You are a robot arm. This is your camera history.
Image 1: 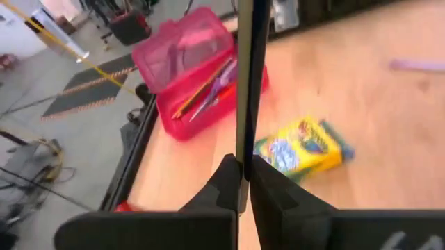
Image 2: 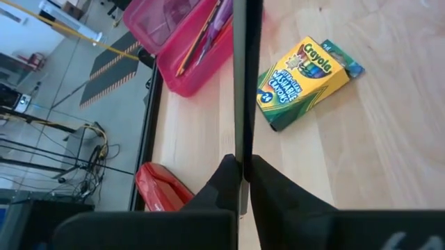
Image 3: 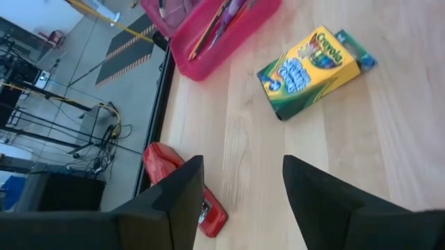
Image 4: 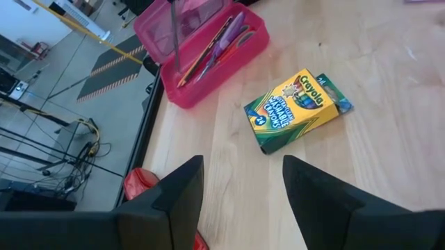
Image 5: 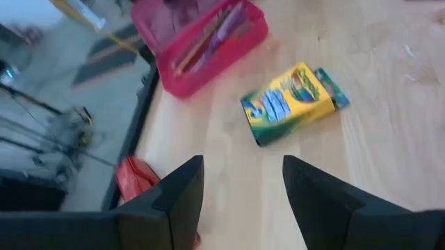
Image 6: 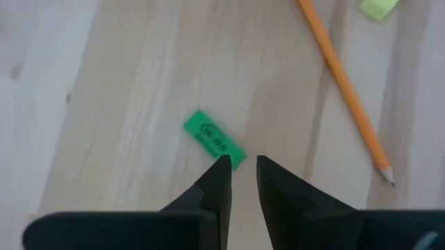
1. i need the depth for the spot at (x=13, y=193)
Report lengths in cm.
16 cm
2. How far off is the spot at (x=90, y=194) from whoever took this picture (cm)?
16 cm
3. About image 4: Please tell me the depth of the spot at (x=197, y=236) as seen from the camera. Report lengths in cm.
27 cm
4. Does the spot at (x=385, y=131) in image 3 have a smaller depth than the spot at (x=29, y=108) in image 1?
Yes
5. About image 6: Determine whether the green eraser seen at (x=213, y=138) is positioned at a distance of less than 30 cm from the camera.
Yes
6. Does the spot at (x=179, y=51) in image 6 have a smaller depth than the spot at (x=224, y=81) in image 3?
Yes
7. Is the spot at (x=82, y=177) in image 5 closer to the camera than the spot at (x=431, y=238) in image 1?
No
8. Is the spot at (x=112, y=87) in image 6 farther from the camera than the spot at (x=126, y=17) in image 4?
No
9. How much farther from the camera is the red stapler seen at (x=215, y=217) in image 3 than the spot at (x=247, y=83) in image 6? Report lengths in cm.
11 cm
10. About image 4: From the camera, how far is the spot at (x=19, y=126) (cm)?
343 cm
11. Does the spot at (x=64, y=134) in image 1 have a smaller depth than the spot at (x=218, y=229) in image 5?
No
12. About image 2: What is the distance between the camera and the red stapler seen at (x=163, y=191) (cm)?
29 cm
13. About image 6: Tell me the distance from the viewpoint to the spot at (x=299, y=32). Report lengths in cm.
17 cm
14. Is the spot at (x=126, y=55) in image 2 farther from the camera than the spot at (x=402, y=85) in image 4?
Yes
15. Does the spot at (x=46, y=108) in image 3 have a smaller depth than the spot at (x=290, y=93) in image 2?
No
